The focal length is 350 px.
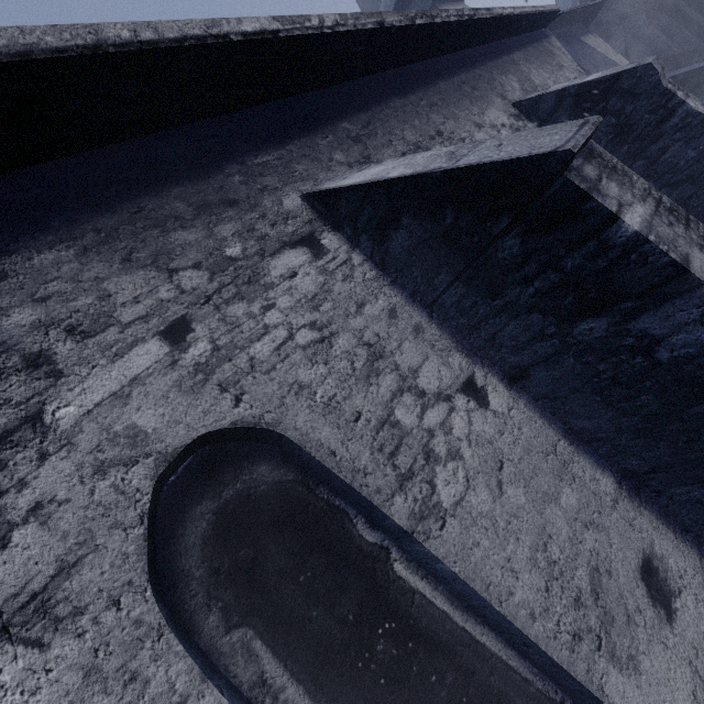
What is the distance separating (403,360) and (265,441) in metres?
0.99

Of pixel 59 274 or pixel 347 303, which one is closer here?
pixel 59 274

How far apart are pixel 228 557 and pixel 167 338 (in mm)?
1150

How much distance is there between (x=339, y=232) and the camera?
2613mm

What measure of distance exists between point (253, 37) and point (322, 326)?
6.44ft

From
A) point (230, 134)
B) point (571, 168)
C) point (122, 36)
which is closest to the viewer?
point (571, 168)

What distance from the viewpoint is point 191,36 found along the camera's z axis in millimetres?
2039

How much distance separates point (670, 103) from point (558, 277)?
4.29m

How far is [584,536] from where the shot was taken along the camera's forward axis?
2178 millimetres

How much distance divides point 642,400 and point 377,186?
2048 millimetres

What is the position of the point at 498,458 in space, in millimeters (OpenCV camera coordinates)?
(924, 668, 2215)

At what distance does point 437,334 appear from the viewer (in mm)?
2504

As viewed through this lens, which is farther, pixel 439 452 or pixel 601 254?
pixel 439 452

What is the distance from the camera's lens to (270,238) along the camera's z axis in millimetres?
2363

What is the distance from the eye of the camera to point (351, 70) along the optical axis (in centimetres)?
356

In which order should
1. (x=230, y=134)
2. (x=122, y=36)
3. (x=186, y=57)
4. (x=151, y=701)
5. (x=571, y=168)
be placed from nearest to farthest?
(x=151, y=701) < (x=571, y=168) < (x=122, y=36) < (x=186, y=57) < (x=230, y=134)

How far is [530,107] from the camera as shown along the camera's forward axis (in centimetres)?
492

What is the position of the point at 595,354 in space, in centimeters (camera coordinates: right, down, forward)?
(144, 2, 207)

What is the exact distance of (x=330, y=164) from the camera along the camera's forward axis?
295 cm

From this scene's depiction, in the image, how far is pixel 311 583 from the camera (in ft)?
6.04

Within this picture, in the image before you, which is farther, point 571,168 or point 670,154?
point 670,154

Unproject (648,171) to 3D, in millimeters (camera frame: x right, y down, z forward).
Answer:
(3905, -2384, 4637)

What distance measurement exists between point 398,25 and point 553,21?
831cm
